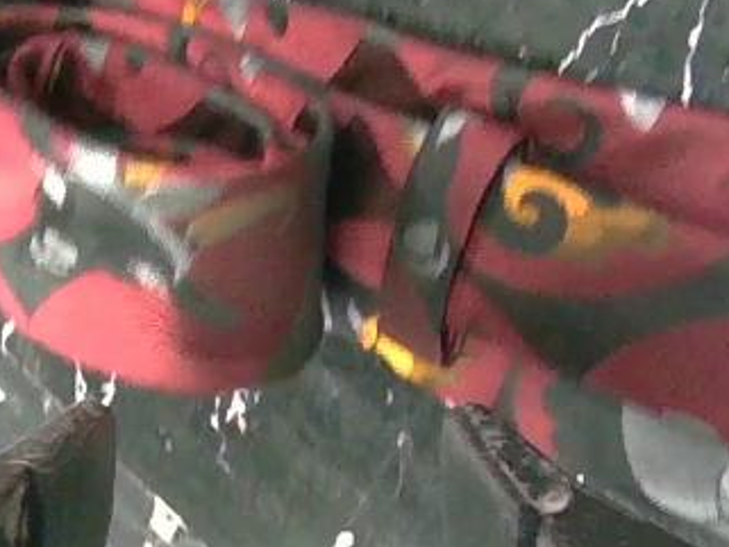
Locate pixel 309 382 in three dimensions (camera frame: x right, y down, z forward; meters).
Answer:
(-0.012, 0.025, 0.220)

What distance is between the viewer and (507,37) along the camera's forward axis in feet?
0.544

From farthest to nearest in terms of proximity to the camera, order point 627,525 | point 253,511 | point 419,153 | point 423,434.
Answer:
point 253,511, point 423,434, point 419,153, point 627,525

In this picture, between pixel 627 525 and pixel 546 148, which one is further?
pixel 546 148

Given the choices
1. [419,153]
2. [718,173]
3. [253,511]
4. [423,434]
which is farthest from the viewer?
[253,511]

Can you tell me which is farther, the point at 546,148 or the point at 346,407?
the point at 346,407

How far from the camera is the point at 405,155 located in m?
0.171

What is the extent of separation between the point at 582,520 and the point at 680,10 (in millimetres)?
86

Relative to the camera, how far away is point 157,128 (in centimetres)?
18.3

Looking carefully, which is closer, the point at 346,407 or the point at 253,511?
the point at 346,407

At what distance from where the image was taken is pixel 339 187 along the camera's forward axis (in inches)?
7.20

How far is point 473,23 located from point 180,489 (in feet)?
0.507

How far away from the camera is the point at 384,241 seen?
17.8 cm

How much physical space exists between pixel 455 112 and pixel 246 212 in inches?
1.53

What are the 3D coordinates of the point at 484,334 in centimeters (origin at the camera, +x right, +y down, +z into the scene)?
(2.0, 1.1, 16.9)

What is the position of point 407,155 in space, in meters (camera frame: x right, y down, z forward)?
(0.007, -0.020, 0.171)

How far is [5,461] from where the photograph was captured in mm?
113

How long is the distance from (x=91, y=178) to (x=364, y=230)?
52mm

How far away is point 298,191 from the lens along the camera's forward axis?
0.163 m

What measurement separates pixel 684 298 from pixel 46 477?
3.72 inches

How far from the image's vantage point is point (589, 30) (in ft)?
0.516

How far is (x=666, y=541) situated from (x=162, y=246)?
0.306ft

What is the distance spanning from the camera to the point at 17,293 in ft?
0.565
